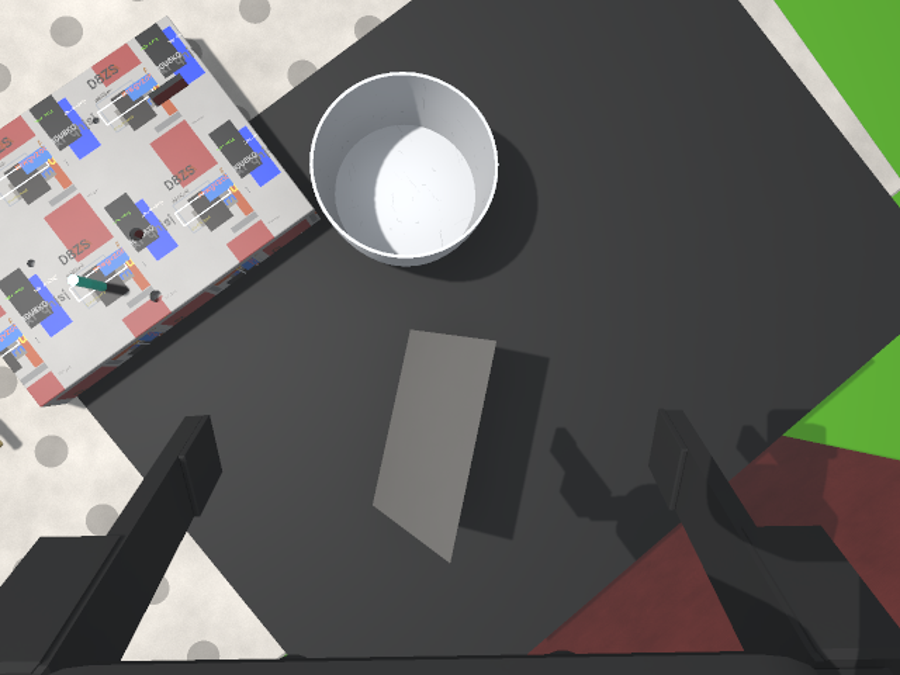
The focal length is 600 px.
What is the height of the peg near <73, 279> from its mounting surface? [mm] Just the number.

32

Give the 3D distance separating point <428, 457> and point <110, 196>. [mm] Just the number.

255

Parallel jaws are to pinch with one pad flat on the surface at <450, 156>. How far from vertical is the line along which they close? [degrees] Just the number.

1

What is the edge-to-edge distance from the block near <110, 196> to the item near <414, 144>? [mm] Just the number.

8

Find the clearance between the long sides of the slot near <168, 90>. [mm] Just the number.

10

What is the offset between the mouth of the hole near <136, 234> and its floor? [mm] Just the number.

16

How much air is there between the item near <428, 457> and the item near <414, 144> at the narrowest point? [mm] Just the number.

43

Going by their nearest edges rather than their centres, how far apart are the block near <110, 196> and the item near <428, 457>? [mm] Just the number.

97

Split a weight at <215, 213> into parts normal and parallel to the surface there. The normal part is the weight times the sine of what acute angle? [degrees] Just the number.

90

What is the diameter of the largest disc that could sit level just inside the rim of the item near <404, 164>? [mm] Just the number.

105

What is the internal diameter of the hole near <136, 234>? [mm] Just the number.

8

